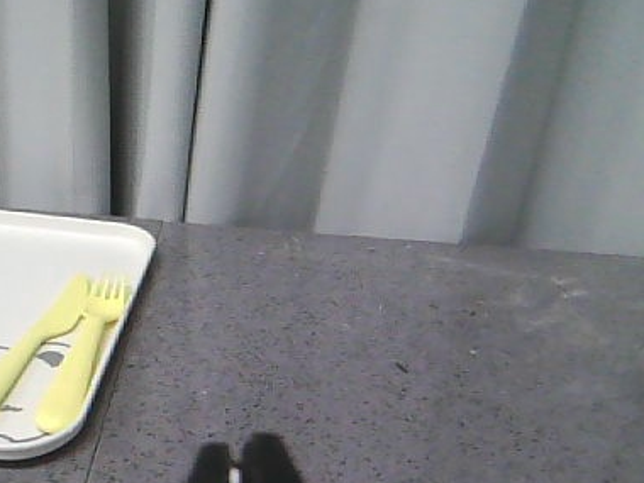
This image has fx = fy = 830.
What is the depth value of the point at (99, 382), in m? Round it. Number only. 0.44
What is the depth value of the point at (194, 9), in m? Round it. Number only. 0.61
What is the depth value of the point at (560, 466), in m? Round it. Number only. 0.45
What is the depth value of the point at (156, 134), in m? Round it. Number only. 0.65
